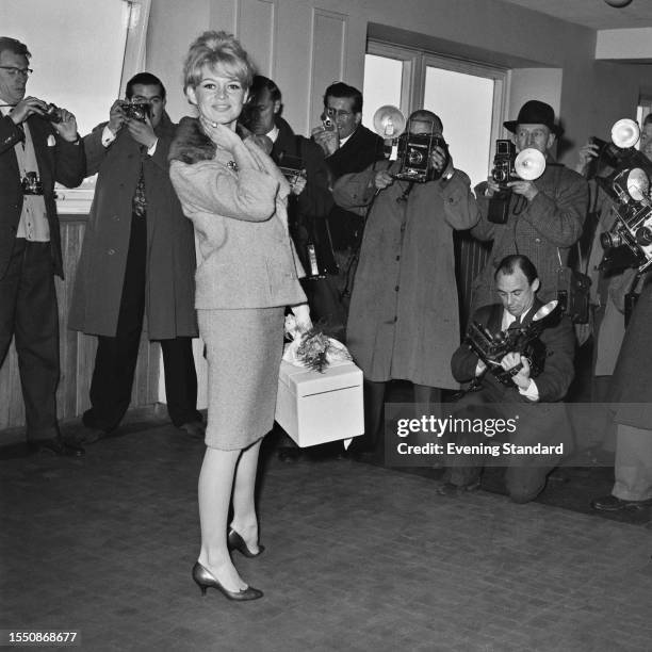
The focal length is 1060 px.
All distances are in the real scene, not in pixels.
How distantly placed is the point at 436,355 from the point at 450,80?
3664mm

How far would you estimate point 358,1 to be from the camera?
19.4 feet

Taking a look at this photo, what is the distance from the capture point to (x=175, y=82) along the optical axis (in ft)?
16.6

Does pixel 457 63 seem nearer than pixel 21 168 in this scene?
No

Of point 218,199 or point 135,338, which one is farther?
point 135,338

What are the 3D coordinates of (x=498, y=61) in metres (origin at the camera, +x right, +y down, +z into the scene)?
(1.22, -1.88, 7.54)

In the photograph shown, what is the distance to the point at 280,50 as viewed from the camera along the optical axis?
544cm

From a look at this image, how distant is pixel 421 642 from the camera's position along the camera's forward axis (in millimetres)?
2830

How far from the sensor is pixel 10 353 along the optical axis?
15.2 feet

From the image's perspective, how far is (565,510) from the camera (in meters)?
4.02

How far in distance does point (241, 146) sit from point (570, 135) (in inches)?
220

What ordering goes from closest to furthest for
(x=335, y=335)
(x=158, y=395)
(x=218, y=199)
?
(x=218, y=199)
(x=335, y=335)
(x=158, y=395)

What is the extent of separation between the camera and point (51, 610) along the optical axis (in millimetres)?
2928

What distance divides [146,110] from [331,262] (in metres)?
1.02

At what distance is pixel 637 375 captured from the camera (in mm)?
3979

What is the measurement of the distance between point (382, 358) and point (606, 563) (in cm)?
135

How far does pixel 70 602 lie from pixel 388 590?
92 centimetres

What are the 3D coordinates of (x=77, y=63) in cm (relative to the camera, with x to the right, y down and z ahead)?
(-115, -121, 491)

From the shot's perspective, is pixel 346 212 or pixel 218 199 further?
pixel 346 212

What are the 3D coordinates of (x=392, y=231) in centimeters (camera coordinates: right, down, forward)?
(28, -39, 441)

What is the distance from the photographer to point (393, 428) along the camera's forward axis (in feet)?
16.3

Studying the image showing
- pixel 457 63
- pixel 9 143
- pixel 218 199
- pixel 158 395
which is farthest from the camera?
pixel 457 63

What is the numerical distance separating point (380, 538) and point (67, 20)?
2.78 meters
